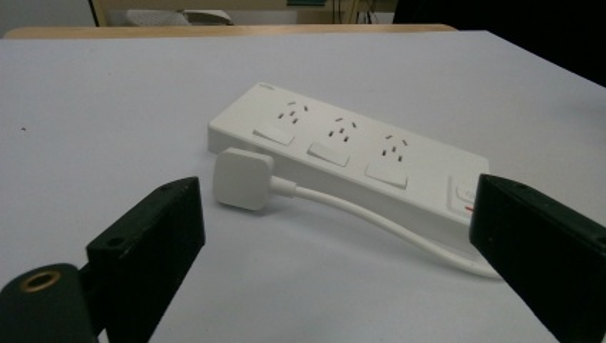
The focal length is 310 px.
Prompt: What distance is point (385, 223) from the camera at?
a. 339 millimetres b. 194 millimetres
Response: b.

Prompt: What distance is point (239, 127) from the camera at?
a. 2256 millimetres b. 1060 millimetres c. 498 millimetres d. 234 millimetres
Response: d.

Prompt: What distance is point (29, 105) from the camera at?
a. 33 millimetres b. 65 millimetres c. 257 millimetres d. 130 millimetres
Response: c.

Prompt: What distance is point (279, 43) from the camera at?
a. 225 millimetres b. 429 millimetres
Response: b.

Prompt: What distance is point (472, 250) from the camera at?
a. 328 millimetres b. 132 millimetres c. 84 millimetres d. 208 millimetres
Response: d.

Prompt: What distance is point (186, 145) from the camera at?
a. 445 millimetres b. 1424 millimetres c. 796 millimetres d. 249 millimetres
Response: d.

